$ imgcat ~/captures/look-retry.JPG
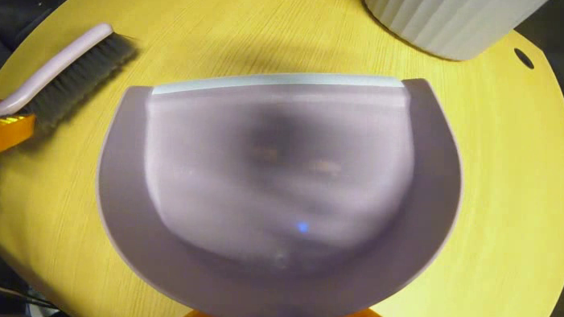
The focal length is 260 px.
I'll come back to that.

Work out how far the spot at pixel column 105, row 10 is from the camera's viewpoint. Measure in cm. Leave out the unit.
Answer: 24.4
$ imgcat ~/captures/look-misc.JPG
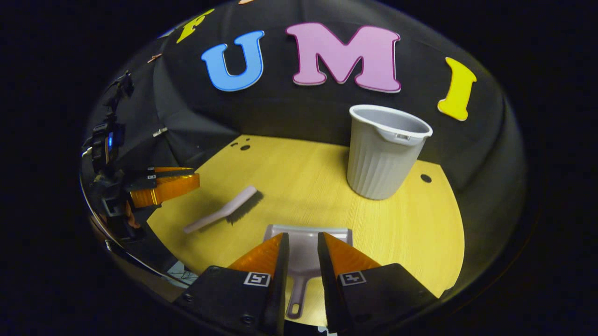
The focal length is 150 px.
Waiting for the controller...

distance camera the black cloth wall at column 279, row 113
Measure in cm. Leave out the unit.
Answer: 54.8
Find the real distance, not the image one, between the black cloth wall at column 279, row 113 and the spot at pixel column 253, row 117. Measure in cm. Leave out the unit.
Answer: 14.0
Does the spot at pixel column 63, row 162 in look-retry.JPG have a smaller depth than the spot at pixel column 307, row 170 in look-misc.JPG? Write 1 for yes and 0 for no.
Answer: 1
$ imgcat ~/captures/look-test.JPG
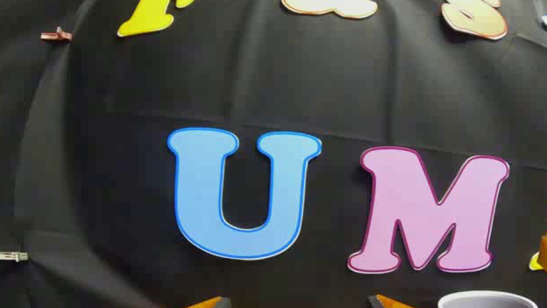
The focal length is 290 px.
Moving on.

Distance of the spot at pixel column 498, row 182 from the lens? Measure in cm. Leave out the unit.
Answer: 53.3
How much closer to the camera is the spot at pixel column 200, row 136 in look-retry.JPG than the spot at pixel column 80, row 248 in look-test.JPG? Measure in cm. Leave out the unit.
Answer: 43.5
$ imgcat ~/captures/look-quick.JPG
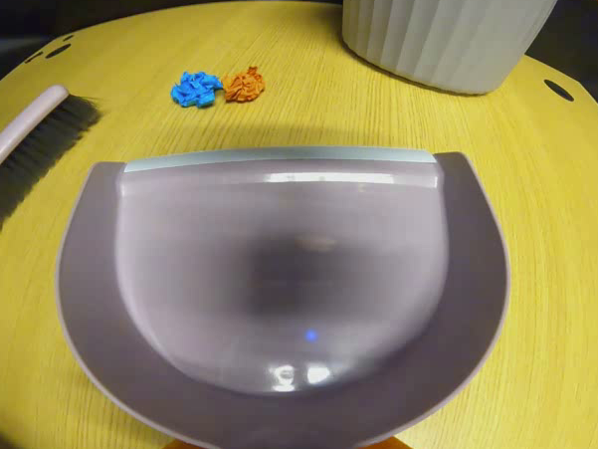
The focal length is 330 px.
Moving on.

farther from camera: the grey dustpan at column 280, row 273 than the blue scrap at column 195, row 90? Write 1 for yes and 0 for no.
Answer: 0
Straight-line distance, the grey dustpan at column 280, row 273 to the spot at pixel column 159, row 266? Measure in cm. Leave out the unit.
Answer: 6.2
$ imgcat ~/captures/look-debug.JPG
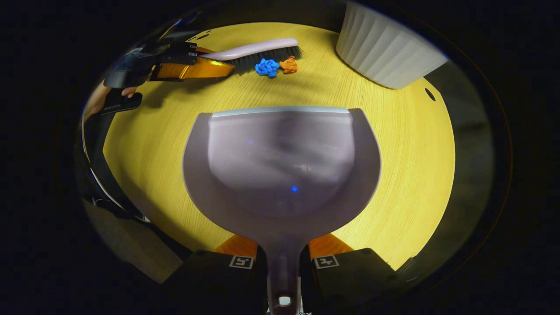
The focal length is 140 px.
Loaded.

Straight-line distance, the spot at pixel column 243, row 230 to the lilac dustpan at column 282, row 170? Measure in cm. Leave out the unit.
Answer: 8.1
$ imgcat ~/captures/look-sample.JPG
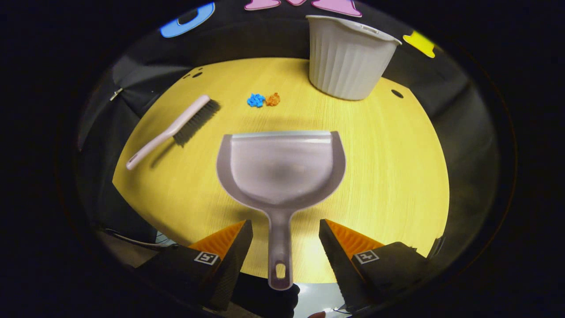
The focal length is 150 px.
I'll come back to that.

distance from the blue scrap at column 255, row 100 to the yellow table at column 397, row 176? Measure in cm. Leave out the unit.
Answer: 36.3
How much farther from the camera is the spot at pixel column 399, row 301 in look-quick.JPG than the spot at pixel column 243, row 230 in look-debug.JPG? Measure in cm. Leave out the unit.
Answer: 3.9
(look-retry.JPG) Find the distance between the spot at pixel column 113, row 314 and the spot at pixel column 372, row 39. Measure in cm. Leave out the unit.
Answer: 36.7
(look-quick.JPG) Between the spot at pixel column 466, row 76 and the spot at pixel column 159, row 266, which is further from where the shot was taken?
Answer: spot at pixel column 466, row 76
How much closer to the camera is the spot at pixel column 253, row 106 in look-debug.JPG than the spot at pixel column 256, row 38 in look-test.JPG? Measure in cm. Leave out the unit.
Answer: 43.6
